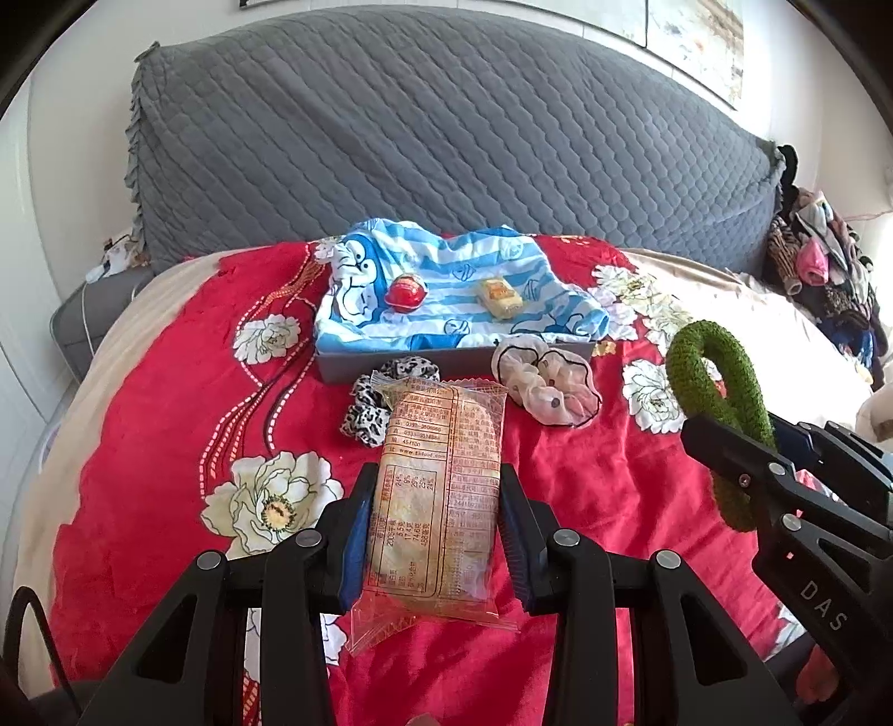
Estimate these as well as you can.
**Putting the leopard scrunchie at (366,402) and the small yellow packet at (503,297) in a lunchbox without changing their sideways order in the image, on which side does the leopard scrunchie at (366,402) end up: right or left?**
left

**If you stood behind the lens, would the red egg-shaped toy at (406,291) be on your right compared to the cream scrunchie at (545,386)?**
no

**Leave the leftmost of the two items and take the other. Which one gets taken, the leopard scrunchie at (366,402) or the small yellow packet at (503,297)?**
the small yellow packet

